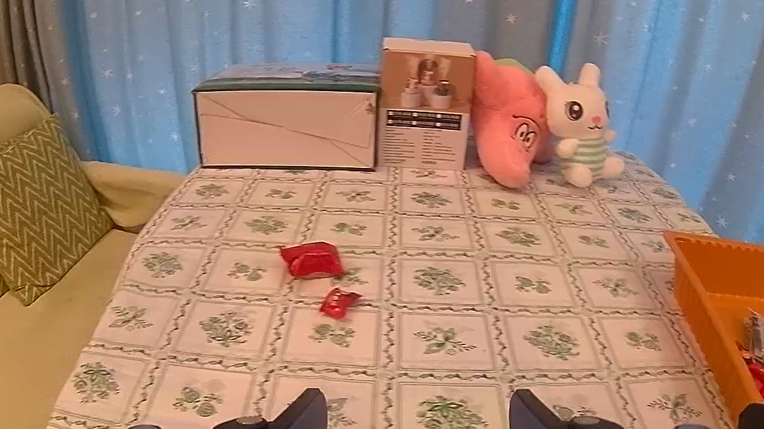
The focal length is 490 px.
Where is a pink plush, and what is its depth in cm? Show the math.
Pixel: (509, 121)
Edge pixels: (472, 122), (546, 115)
Apparent span = √((546 - 472)² + (122 - 115)²) = 74 px
Physical span ≈ 11.6 cm
Depth = focal length · physical span / apparent span = 490 · 11.6 / 74 = 76.8 cm
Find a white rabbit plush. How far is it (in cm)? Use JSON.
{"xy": [581, 128], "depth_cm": 67.6}
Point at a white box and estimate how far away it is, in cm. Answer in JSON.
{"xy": [286, 121], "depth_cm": 65.6}
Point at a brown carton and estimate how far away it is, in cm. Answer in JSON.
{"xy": [426, 111], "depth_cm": 68.1}
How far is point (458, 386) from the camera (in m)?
0.39
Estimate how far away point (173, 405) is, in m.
0.35
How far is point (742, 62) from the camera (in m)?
0.77
